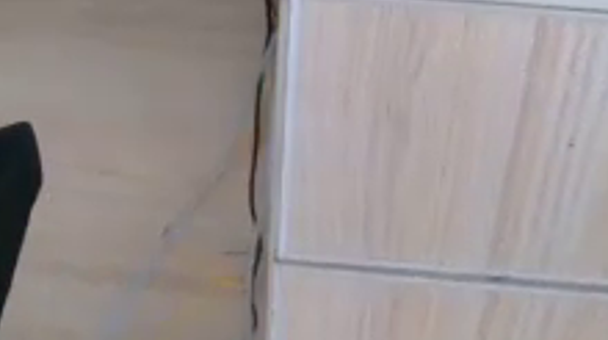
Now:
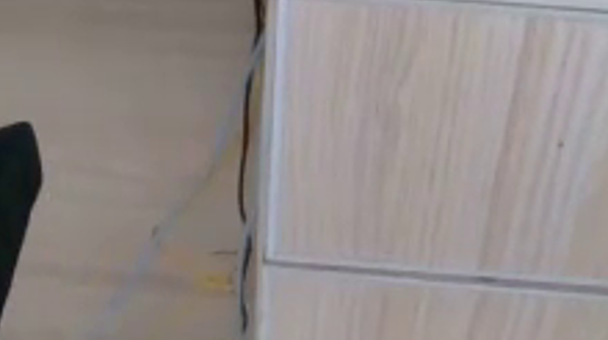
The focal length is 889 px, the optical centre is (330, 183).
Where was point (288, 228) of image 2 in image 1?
[299, 227]
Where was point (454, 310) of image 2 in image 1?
[464, 310]
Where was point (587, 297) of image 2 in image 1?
[596, 296]
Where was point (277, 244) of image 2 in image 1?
[288, 244]
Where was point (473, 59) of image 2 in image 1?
[484, 59]
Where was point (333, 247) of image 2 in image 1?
[343, 246]
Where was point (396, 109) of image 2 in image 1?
[407, 109]
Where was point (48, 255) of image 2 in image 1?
[59, 255]
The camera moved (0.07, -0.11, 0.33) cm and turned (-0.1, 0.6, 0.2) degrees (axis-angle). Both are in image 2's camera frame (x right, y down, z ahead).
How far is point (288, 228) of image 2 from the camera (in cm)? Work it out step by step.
Same point in image 1: (299, 227)
Lens distortion: small
Without the rotation = (299, 227) rotated by (0.1, -0.6, -0.2) degrees = (290, 226)
Disparity in x = 290 - 288 = 2 px, too small to triangulate
Depth ~ 39.5 cm
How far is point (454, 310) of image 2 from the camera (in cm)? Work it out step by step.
Same point in image 1: (464, 310)
Lens distortion: small
Without the rotation = (464, 310) rotated by (0.1, -0.6, -0.2) degrees = (455, 308)
Disparity in y = 308 - 310 = -2 px, too small to triangulate
Depth ~ 42.2 cm
